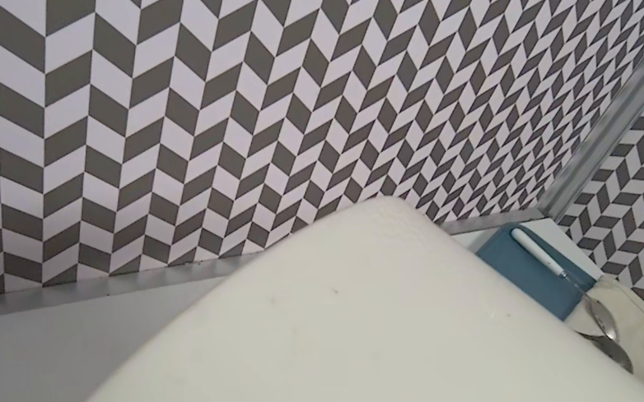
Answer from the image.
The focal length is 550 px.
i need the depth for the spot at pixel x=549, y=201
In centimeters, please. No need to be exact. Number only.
87
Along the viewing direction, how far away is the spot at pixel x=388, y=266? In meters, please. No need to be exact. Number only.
0.13
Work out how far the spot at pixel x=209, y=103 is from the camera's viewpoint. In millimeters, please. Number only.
420
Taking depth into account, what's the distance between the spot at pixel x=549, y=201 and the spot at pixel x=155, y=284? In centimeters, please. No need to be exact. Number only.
64
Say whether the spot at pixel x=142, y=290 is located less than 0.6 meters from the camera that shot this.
yes
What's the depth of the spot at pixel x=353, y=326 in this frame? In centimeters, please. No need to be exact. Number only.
12
